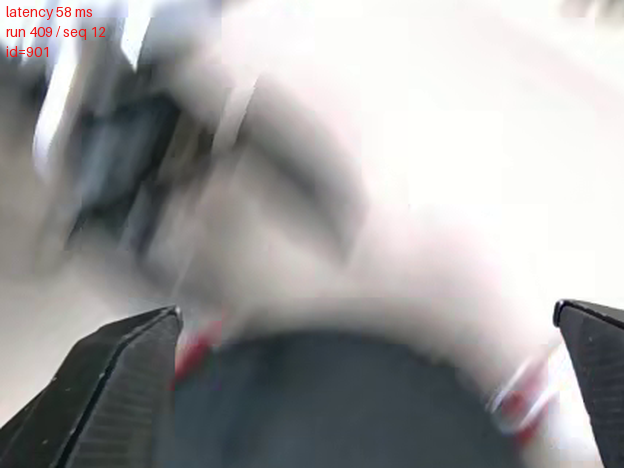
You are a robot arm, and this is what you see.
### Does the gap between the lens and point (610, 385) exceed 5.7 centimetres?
yes

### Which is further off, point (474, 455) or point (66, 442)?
point (474, 455)

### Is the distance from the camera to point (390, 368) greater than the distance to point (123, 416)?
yes

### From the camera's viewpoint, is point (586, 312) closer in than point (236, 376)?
yes

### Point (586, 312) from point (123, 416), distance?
approximately 7.6 centimetres

